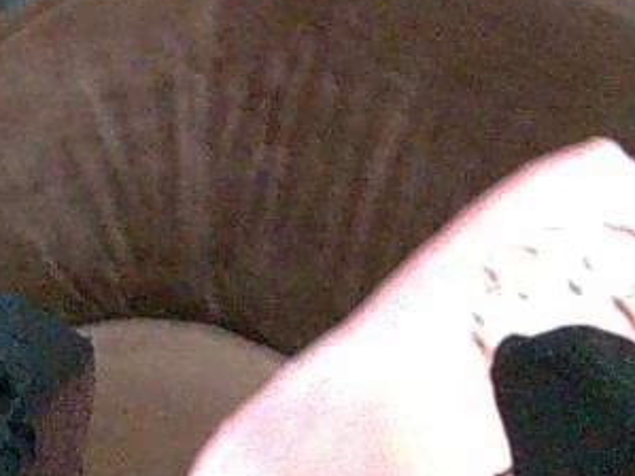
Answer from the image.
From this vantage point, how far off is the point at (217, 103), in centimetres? Depth: 76.4 cm.
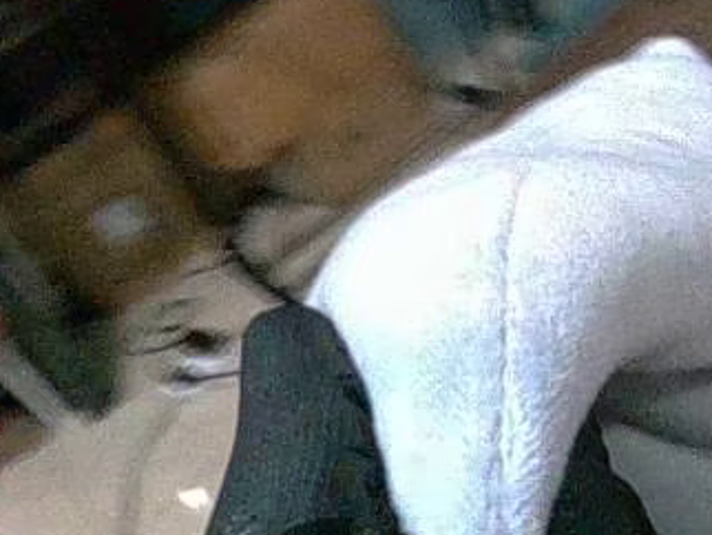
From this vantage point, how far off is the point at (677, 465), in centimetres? Depth: 9.6 cm.
